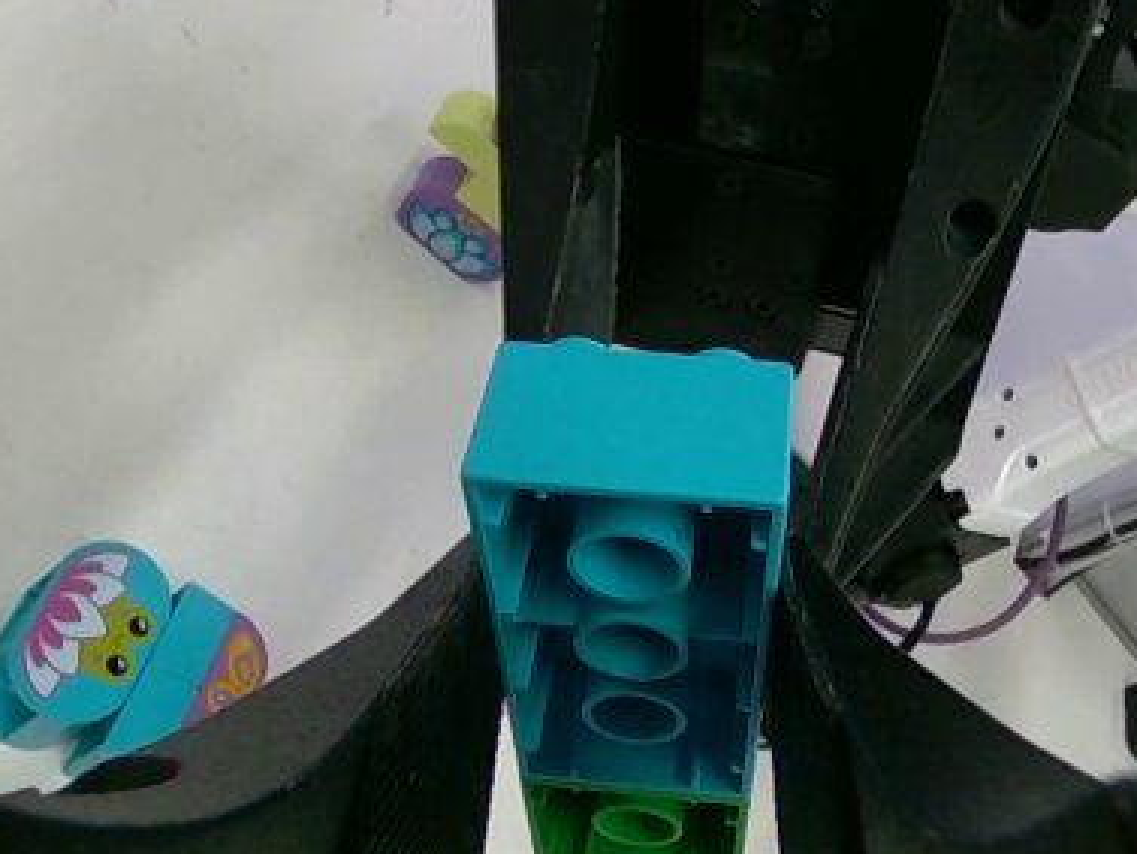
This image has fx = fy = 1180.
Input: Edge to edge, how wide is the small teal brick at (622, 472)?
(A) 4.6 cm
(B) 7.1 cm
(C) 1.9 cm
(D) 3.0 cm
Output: D
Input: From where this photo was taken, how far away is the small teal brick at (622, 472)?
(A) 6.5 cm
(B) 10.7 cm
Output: B
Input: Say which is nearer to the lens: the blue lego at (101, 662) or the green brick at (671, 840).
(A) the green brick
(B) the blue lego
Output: A
